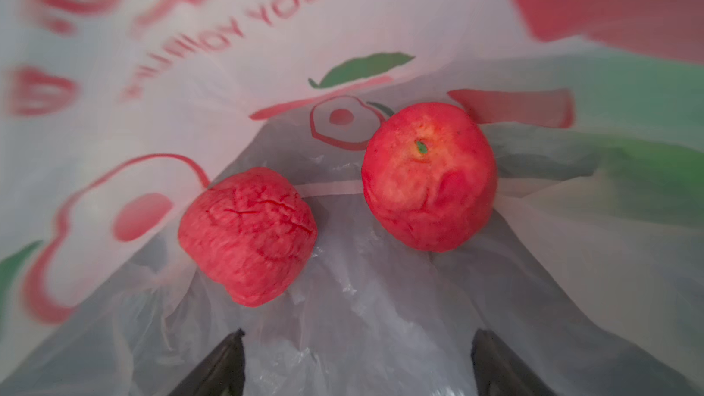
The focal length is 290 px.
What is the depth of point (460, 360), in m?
0.167
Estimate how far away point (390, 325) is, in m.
0.183
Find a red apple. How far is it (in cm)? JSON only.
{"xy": [428, 172], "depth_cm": 13.9}
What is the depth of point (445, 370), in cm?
16.7
